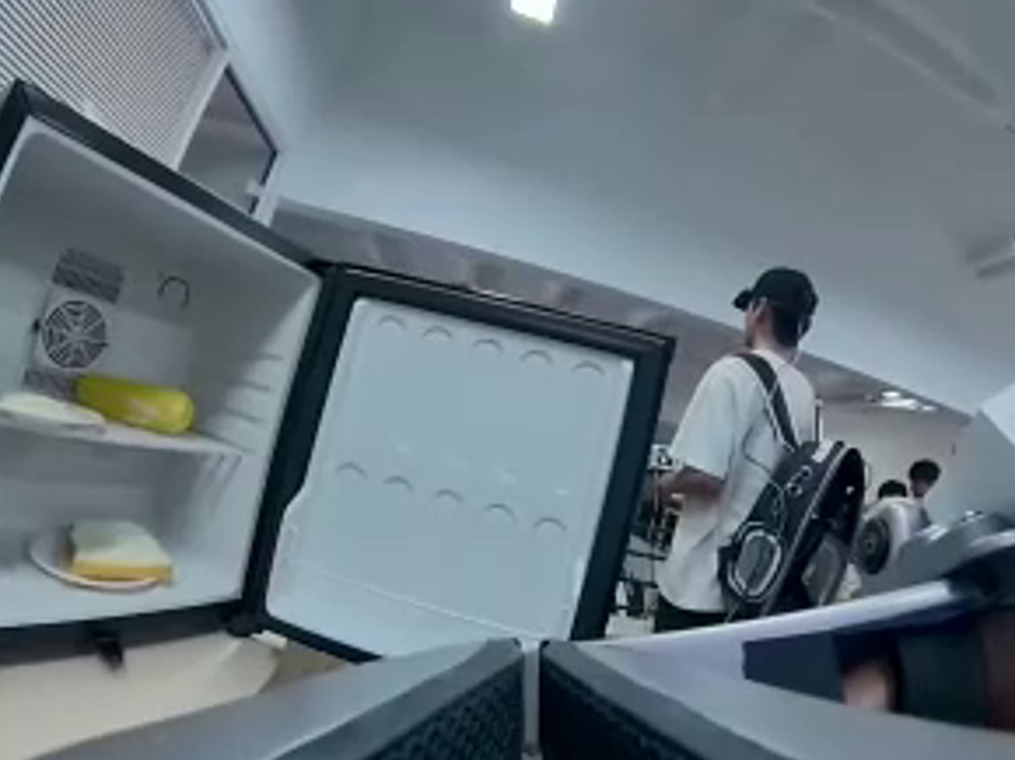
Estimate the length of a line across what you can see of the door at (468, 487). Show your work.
Actual size ≈ 40.5 cm
Opposite edges: (279, 444), (627, 524)
Apparent size = √((627 - 279)² + (524 - 444)²) = 357 px
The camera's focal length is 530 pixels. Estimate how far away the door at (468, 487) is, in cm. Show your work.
Depth = focal length × actual size / apparent size = 530 × 40.5 / 357 = 60.1 cm
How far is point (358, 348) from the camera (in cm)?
60.1
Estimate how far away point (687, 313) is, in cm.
323.0
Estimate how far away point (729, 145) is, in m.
3.307
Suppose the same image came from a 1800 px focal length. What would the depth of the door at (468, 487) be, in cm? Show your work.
Depth = focal length × actual size / apparent size = 1800 × 40.5 / 357 = 204.2 cm
